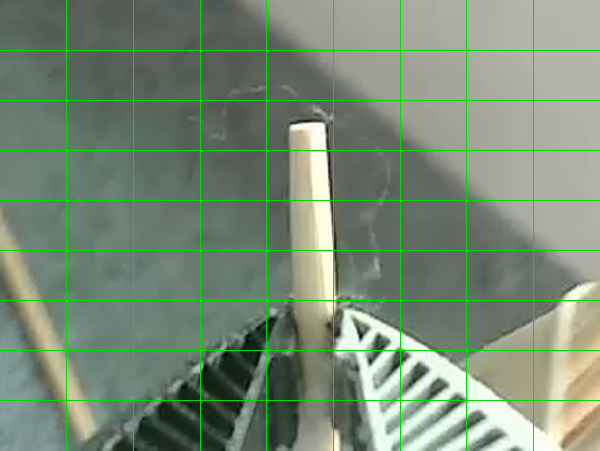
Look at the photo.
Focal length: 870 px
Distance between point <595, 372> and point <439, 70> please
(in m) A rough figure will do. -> 0.24
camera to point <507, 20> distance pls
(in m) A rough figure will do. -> 0.39
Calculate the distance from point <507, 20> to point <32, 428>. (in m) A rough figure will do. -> 0.26
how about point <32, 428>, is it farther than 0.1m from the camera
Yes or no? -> yes
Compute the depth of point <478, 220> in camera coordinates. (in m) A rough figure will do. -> 0.46
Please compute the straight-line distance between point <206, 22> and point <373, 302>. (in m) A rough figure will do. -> 0.15
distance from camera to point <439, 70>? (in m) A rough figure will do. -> 0.43
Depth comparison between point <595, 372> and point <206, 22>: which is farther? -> point <206, 22>
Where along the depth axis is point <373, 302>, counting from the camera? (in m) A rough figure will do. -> 0.39
